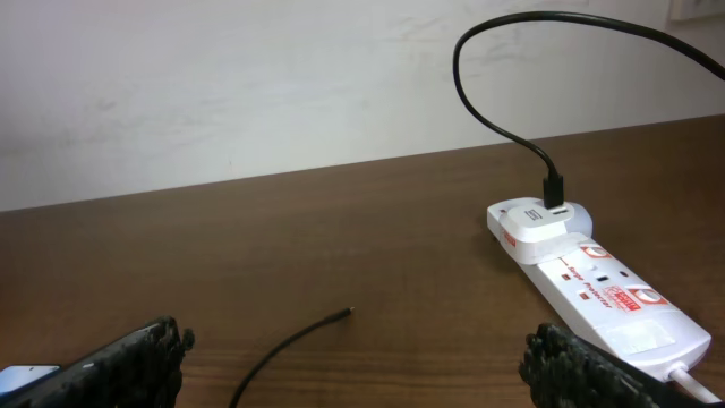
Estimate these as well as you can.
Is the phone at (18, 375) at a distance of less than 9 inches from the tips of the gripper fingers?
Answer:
no
